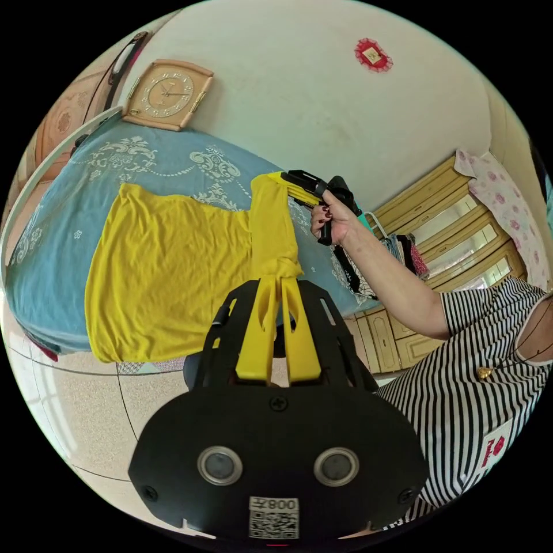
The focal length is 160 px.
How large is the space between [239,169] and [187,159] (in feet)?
1.016

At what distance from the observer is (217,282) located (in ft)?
1.384

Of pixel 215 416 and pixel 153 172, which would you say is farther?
pixel 153 172

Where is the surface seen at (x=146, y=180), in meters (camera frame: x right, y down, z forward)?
(-0.471, -0.360, 0.396)

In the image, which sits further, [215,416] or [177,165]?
[177,165]

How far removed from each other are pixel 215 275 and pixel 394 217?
7.434 ft

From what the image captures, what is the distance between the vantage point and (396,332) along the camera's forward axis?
1.755m

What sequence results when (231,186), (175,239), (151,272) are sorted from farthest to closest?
(231,186), (175,239), (151,272)

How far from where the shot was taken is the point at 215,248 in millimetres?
466

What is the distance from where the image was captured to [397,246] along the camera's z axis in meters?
1.063

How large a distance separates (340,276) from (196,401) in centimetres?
100.7

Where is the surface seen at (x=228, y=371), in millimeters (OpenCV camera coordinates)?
(-21, 39, 62)

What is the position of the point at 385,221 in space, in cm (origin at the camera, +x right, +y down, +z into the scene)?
(143.3, -79.2, 179.9)

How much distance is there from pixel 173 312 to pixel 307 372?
366 millimetres

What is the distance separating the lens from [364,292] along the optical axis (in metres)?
0.951

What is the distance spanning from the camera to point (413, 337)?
153.2 cm

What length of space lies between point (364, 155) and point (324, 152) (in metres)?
0.434

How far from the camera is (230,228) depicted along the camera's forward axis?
0.536 metres

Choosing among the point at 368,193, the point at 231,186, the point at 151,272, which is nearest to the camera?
the point at 151,272

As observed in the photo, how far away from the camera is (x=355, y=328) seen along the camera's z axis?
6.988ft

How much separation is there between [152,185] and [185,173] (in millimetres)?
178

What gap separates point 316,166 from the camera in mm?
1227

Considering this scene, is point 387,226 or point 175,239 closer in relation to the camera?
point 175,239
